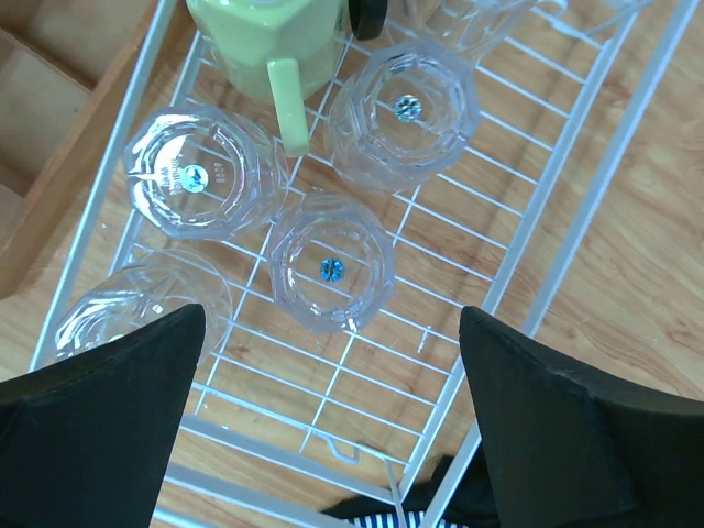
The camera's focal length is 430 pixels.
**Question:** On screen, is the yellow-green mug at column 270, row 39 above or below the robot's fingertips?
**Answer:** In the frame, the yellow-green mug at column 270, row 39 is above the robot's fingertips.

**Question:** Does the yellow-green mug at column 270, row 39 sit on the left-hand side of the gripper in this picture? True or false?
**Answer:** True

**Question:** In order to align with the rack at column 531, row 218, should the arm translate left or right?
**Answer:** Right, that's it.

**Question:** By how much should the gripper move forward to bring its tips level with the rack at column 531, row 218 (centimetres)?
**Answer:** I'd say 14.0 cm.

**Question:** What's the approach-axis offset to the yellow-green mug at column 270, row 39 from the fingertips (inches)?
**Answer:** About 4.4 in.

